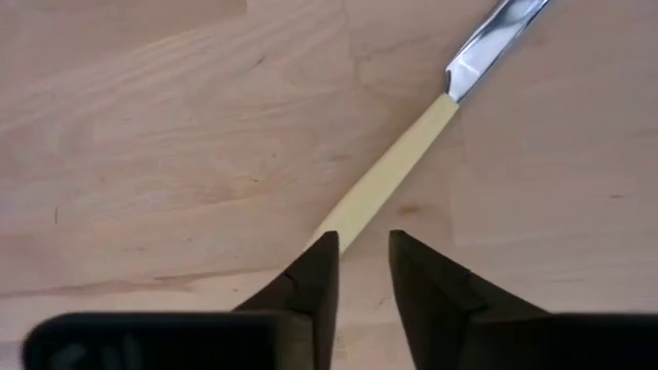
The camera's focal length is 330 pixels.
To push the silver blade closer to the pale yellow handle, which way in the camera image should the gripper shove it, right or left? left
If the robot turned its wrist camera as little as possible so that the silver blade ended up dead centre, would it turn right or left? right
